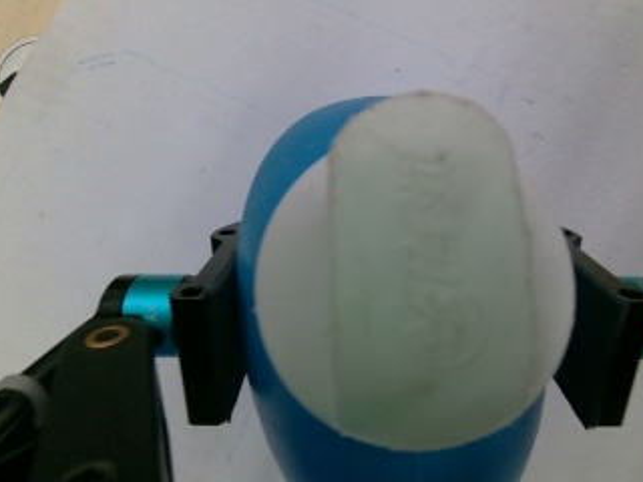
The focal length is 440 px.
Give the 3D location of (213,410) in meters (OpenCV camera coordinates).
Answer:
(-0.020, 0.032, 0.085)

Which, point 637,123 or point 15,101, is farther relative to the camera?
point 15,101

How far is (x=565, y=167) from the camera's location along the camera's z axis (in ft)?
0.750

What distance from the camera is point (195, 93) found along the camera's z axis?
25.0 centimetres

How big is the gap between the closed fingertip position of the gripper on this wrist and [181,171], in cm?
16.9

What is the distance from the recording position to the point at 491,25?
24.0cm

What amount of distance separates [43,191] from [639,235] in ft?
1.071

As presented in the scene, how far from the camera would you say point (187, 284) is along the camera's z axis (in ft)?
0.281

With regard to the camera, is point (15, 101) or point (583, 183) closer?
point (583, 183)

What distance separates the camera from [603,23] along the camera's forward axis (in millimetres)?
235

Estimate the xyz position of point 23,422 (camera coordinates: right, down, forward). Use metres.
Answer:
(-0.044, 0.027, 0.068)

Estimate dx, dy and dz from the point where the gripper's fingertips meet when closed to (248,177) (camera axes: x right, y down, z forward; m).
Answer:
(-0.057, -0.042, 0.130)

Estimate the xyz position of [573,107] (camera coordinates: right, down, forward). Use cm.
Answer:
(14.0, -7.4, 23.1)

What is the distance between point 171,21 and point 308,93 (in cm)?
9.1

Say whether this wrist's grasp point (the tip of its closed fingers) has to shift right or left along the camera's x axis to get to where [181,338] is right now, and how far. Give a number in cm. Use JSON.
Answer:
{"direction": "left", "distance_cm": 4.3}

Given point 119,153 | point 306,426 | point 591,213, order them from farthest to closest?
point 119,153, point 591,213, point 306,426

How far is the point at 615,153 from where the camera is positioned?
22.7 cm

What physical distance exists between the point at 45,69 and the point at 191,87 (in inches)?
3.38

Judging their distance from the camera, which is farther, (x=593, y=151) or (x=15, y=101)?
(x=15, y=101)

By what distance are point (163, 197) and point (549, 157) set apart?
21.2 cm

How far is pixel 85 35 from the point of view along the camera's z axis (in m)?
0.259

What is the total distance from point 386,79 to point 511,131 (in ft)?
0.245

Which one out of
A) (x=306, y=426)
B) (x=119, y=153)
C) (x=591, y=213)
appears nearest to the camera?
(x=306, y=426)

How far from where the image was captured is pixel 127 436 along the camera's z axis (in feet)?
0.182

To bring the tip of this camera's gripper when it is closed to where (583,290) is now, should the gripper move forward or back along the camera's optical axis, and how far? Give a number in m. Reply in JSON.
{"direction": "back", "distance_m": 0.029}

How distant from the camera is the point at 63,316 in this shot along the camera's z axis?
24.2 centimetres

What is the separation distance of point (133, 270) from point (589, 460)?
0.258m
